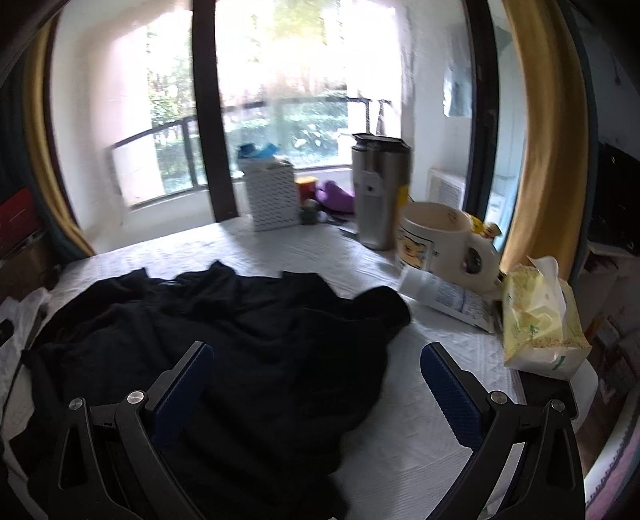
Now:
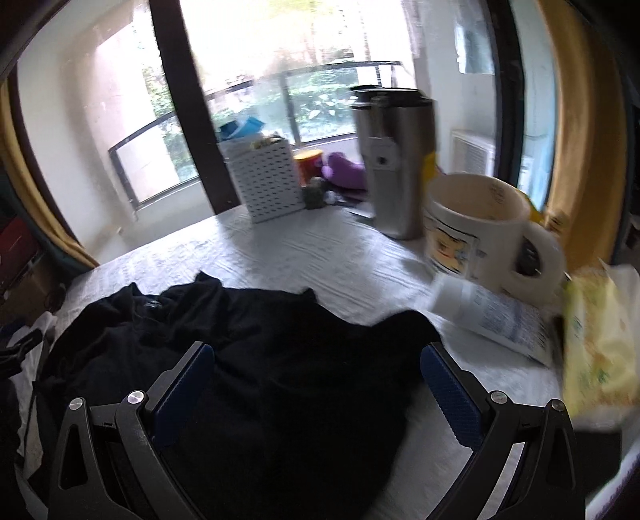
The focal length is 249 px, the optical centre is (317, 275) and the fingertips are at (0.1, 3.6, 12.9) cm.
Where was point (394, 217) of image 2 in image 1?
[374, 231]
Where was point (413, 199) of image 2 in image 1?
[389, 219]
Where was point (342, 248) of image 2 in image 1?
[332, 253]
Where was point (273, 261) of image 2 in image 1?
[276, 259]
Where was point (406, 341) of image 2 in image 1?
[384, 304]
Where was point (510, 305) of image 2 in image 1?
[458, 289]
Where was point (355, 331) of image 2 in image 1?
[347, 301]
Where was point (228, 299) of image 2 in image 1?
[241, 283]
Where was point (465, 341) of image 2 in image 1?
[425, 313]
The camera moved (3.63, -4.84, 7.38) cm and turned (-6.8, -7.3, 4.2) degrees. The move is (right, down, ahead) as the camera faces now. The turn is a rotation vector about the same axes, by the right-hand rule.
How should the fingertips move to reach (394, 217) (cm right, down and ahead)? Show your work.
In image 1: (374, 231)
Lens distortion: small
Without the rotation = (374, 231) rotated by (6.8, 7.3, -4.2) degrees = (406, 192)
Disparity in y = 192 - 217 = -25 px
Pixels from centre = 192 - 275 = -83 px
Depth = (focal length * move down - pixels from centre * move ahead) / disparity = (249 * (-4.84) - (-83) * 7.38) / (-25) = (-1205.16 - (-612.54)) / (-25) = -592.62 / (-25) = 23.7 cm
Right of the camera: about 7.8 cm
Down from the camera: about -5.9 cm
Offset = (right, down, depth) - fingertips = (7.8, -5.9, 23.7) - (0.1, 3.6, 12.9) = (7.7, -9.5, 10.8) cm
Between the fingers? no
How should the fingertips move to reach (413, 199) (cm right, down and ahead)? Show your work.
In image 1: (389, 219)
Lens distortion: small
Without the rotation = (389, 219) rotated by (6.8, 7.3, -4.2) degrees = (422, 177)
Disparity in y = 177 - 199 = -22 px
Pixels from centre = 177 - 275 = -98 px
Depth = (focal length * move down - pixels from centre * move ahead) / disparity = (249 * (-4.84) - (-98) * 7.38) / (-22) = (-1205.16 - (-723.24)) / (-22) = -481.92 / (-22) = 21.9 cm
Right of the camera: about 9.3 cm
Down from the camera: about -7.3 cm
Offset = (right, down, depth) - fingertips = (9.3, -7.3, 21.9) - (0.1, 3.6, 12.9) = (9.2, -10.9, 9.0) cm
Between the fingers? no
